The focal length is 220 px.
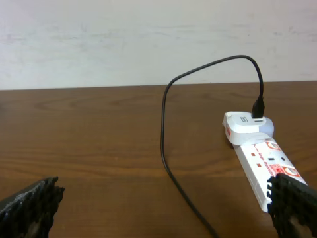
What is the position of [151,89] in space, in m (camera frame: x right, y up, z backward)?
(-0.021, 0.081, -0.591)

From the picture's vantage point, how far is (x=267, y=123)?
1.080ft

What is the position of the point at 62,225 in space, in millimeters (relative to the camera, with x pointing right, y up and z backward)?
(-118, -130, -263)

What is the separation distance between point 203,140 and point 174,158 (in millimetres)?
68

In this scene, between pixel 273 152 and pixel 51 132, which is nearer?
pixel 273 152

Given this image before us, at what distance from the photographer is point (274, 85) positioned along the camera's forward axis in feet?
1.892

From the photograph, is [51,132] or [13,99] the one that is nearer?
[51,132]

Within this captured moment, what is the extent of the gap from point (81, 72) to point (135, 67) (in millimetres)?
153

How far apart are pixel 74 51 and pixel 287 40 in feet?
1.837

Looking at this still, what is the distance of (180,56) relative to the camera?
57.5 centimetres

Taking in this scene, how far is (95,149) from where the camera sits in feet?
1.263

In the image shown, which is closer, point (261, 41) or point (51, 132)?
point (51, 132)

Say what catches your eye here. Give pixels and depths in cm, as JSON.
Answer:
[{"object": "charger", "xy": [162, 133], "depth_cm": 40.6}]

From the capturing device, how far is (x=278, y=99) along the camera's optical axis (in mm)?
508

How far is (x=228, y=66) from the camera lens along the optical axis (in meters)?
0.588

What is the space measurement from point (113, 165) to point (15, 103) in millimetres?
397

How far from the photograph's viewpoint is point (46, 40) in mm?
557

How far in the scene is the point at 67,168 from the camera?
1.135 feet
